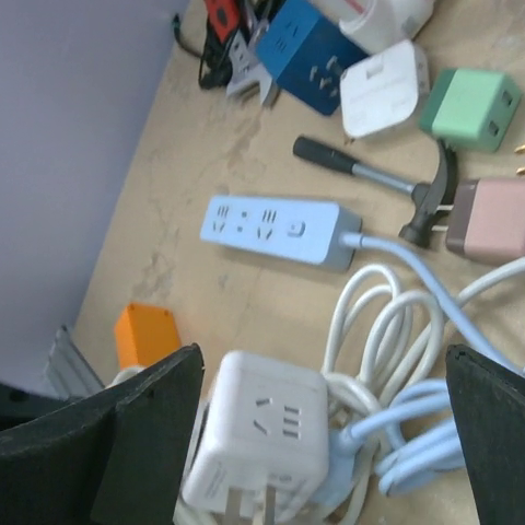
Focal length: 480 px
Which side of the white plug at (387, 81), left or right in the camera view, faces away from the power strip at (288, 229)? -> right
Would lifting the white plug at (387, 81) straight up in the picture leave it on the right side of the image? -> yes
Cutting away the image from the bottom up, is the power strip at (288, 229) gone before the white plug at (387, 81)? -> yes
